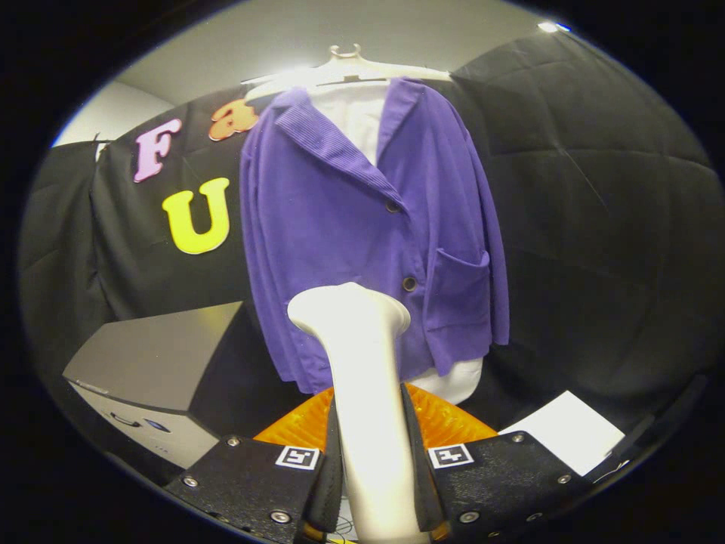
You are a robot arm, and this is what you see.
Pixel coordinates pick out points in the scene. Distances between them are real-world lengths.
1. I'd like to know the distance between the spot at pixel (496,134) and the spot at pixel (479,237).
66.6cm.
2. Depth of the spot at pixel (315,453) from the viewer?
6.2cm.
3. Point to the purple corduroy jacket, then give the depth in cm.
(353,227), 32.8cm
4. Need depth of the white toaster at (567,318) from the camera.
Not found.
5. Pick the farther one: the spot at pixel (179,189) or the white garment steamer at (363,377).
The spot at pixel (179,189).
